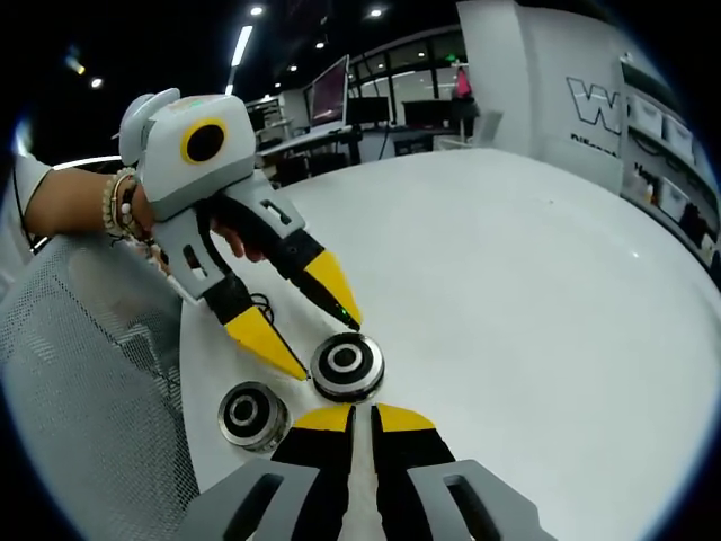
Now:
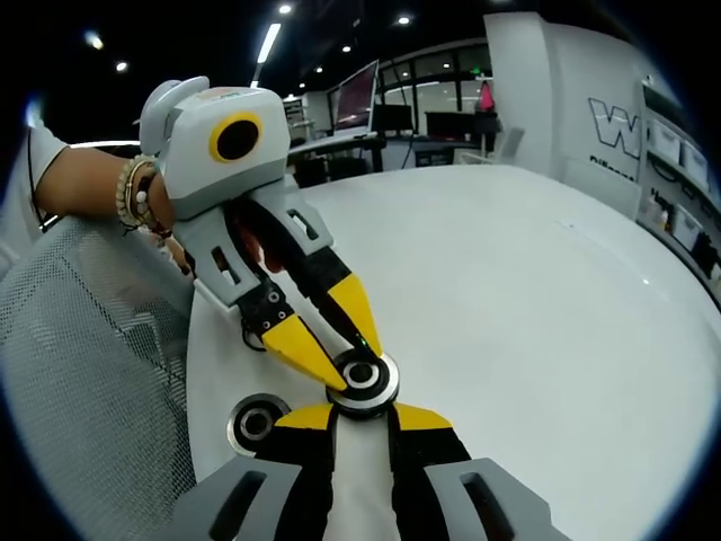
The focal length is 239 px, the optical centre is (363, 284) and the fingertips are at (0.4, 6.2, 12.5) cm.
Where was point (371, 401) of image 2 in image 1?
[355, 384]
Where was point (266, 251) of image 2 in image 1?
[246, 244]
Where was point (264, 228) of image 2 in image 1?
[240, 221]
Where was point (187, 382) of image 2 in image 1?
[181, 383]
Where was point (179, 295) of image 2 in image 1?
[171, 304]
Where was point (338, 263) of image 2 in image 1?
[312, 242]
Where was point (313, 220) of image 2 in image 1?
[286, 207]
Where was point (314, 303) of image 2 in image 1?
[295, 283]
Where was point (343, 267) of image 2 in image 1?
[316, 245]
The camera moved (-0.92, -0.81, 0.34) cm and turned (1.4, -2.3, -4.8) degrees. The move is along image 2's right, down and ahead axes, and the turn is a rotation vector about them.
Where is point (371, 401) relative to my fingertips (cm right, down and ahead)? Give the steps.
Match in image 1: (355, 384)
Lens distortion: too large to triangulate
Estimated depth ≈ 11.1 cm
Right of the camera ≈ 0.4 cm
Down from the camera ≈ 5.9 cm
From the fingertips = (right, down, depth) - fingertips = (0.4, 5.9, 11.1) - (0.4, 6.2, 12.5) = (0.0, -0.3, -1.4) cm
Would closing now pinch that exact spot? yes
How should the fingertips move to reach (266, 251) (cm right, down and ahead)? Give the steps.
Match in image 1: (246, 244)
Lens distortion: small
Without the rotation = (246, 244) rotated by (-1.4, 2.3, 4.8) degrees = (262, 242)
Parallax in y = 242 - 251 = -9 px, too small to triangulate
Estimated depth ≈ 15.4 cm
Right of the camera ≈ -6.7 cm
Down from the camera ≈ -2.3 cm
From the fingertips = (right, down, depth) - fingertips = (-6.7, -2.3, 15.4) - (0.4, 6.2, 12.5) = (-7.1, -8.5, 2.9) cm
Would closing now pinch that exact spot? no
